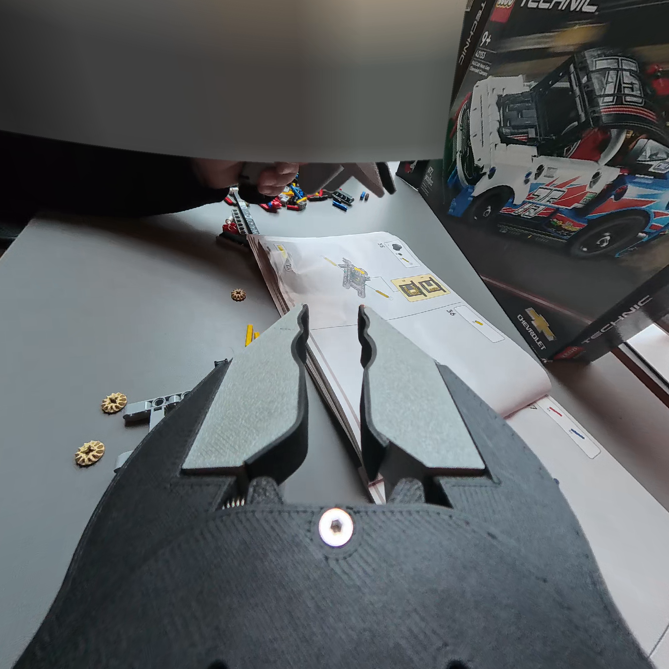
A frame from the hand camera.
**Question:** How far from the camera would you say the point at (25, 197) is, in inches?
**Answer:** Roughly 10.7in from the viewpoint.

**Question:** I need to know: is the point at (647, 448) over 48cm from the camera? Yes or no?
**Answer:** no

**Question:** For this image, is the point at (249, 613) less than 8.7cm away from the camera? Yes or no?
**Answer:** yes

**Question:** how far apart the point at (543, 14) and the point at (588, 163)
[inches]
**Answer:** Around 7.2in.

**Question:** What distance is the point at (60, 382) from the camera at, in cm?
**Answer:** It's about 17.9cm away.

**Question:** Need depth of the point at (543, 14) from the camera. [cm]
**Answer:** About 28.7cm.

